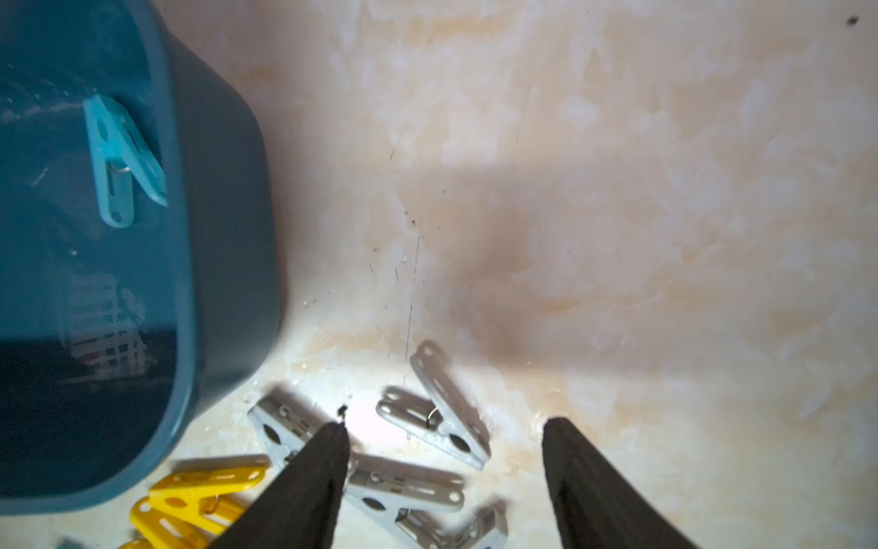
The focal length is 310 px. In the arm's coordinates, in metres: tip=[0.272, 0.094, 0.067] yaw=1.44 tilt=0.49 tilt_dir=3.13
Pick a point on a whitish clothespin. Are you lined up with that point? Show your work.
Whitish clothespin: at (434, 422)
Going straight down, the gripper lands at: (448, 384)
Offset right in the picture ~ -0.007 m
Offset up in the picture ~ -0.017 m
Picture right, in the arm's axes = (cos(yaw), sin(yaw)) = (cos(1.44), sin(1.44)) = (0.130, 0.991)
Picture up, in the arm's axes = (-sin(yaw), cos(yaw)) = (-0.991, 0.130)
Move = offset right * picture right + offset up * picture up = -0.007 * (0.130, 0.991) + (-0.017) * (-0.991, 0.130) = (0.016, -0.009) m
Goal = tip + move = (0.272, 0.094) + (0.016, -0.009) = (0.288, 0.085) m
Distance to move = sqrt(0.016**2 + (-0.009)**2) = 0.018 m
Lined up (within 0.02 m)? 0.018 < 0.02, so yes
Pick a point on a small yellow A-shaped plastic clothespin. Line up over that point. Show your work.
Small yellow A-shaped plastic clothespin: at (187, 494)
Going straight down, the gripper lands at: (448, 384)
Offset right in the picture ~ -0.126 m
Offset up in the picture ~ -0.051 m
Picture right, in the arm's axes = (cos(yaw), sin(yaw)) = (cos(1.44), sin(1.44)) = (0.130, 0.991)
Picture up, in the arm's axes = (-sin(yaw), cos(yaw)) = (-0.991, 0.130)
Move = offset right * picture right + offset up * picture up = -0.126 * (0.130, 0.991) + (-0.051) * (-0.991, 0.130) = (0.034, -0.131) m
Goal = tip + move = (0.272, 0.094) + (0.034, -0.131) = (0.306, -0.037) m
Distance to move = sqrt(0.034**2 + (-0.131)**2) = 0.135 m
Lined up before moving (within 0.02 m)? 0.135 >= 0.02, so no
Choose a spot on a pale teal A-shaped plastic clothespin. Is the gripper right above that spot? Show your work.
Pale teal A-shaped plastic clothespin: at (123, 157)
Going straight down, the gripper lands at: (448, 384)
Offset right in the picture ~ -0.154 m
Offset up in the picture ~ 0.102 m
Picture right, in the arm's axes = (cos(yaw), sin(yaw)) = (cos(1.44), sin(1.44)) = (0.130, 0.991)
Picture up, in the arm's axes = (-sin(yaw), cos(yaw)) = (-0.991, 0.130)
Move = offset right * picture right + offset up * picture up = -0.154 * (0.130, 0.991) + 0.102 * (-0.991, 0.130) = (-0.121, -0.139) m
Goal = tip + move = (0.272, 0.094) + (-0.121, -0.139) = (0.151, -0.045) m
Distance to move = sqrt((-0.121)**2 + (-0.139)**2) = 0.184 m
Lined up (within 0.02 m)? 0.184 >= 0.02, so no
